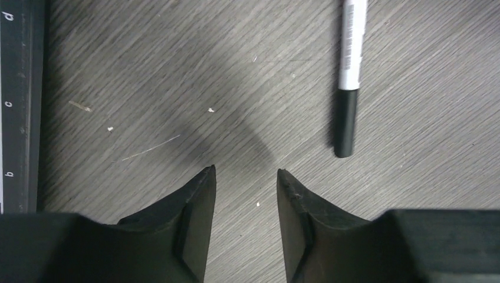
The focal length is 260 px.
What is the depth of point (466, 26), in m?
0.144
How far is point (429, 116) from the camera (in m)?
0.166
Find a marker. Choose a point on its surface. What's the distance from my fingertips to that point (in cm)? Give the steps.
Where the fingertips would meet: pixel (245, 173), depth ≈ 14.9 cm
Marker: pixel (355, 36), depth ≈ 13.1 cm
Forward = object depth - fingertip depth = 13.1 - 14.9 = -1.8 cm
Right of the fingertips ≈ 5.7 cm
Down from the fingertips ≈ -7.3 cm
Distance = √(forward² + right² + down²) = √((-1.8)² + 5.7² + (-7.3)²) = 9.4 cm
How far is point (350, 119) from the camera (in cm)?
14.8
